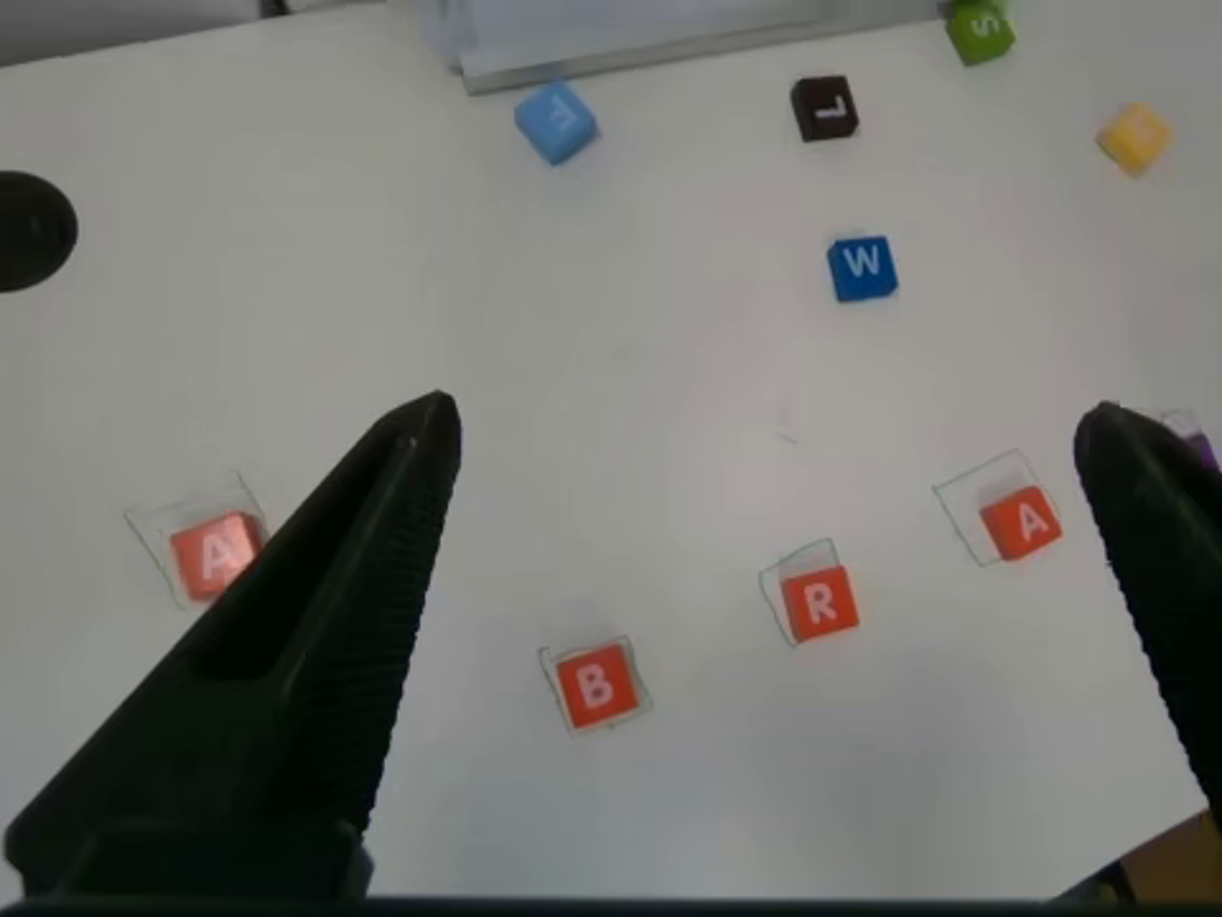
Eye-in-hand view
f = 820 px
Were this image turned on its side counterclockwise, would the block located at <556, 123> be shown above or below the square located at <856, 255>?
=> Below
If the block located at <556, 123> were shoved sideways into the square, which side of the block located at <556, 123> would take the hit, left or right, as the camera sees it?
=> Right
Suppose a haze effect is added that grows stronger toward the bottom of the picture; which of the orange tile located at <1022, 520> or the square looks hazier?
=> The orange tile
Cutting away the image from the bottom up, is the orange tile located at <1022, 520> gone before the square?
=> Yes
